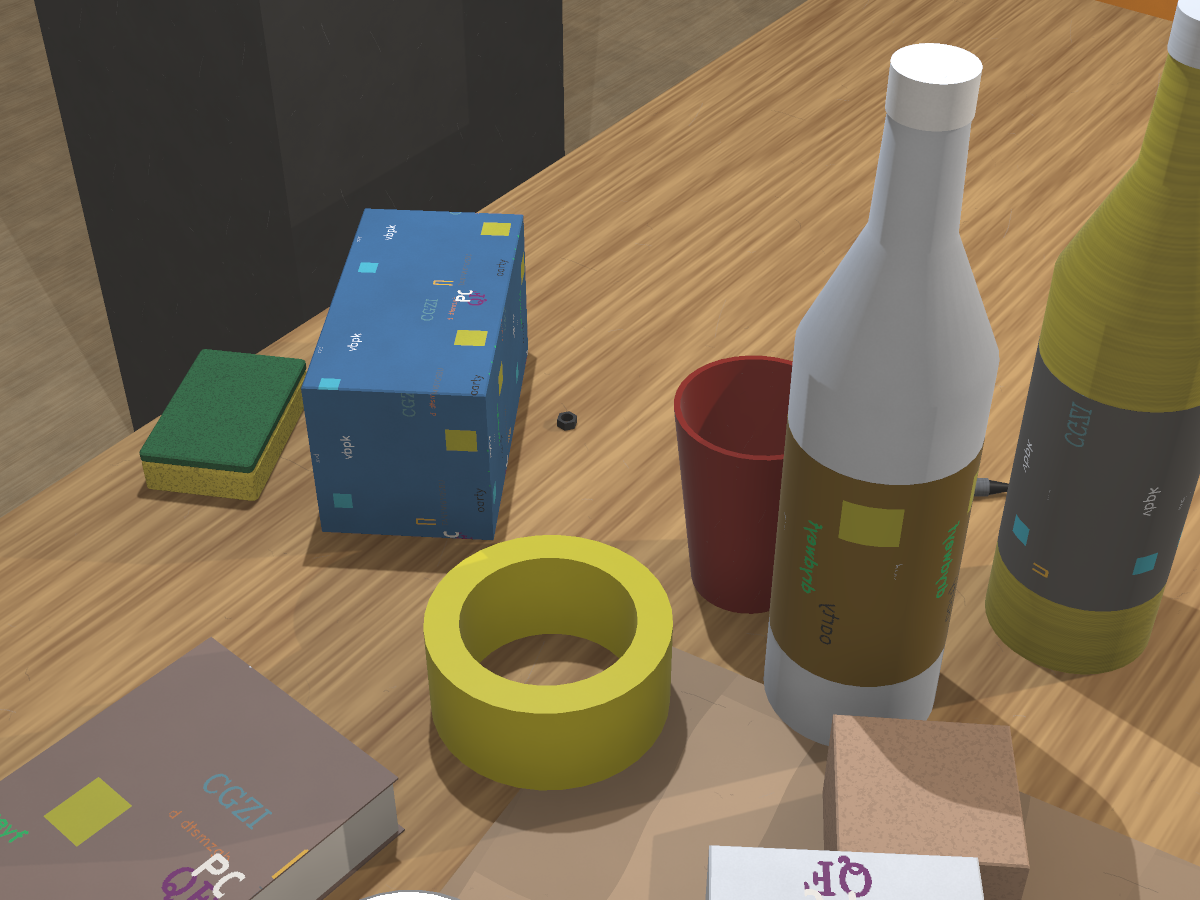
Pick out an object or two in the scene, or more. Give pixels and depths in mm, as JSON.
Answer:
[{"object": "sponge", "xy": [225, 425], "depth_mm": 837}, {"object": "cup", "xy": [733, 481], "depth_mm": 706}]

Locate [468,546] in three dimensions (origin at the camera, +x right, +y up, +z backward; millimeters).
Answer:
(-65, -47, -804)

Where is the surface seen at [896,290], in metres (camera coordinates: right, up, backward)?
(0.104, 0.056, -0.574)

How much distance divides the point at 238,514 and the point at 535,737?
236 millimetres

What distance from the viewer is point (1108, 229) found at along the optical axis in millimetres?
626

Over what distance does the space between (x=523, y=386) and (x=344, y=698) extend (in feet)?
0.786

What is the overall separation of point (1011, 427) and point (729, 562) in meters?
0.217

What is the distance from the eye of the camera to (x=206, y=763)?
0.656m

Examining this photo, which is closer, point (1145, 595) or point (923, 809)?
point (923, 809)

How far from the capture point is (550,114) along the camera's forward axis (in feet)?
6.623

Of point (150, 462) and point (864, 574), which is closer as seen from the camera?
point (864, 574)

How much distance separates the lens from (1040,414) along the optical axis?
67.8cm

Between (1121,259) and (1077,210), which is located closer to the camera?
(1121,259)

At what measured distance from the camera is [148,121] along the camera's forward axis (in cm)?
178.0

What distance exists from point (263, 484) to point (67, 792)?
0.741 feet

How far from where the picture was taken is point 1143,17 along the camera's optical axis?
1267 mm

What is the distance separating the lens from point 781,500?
0.661 metres

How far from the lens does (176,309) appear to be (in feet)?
6.397
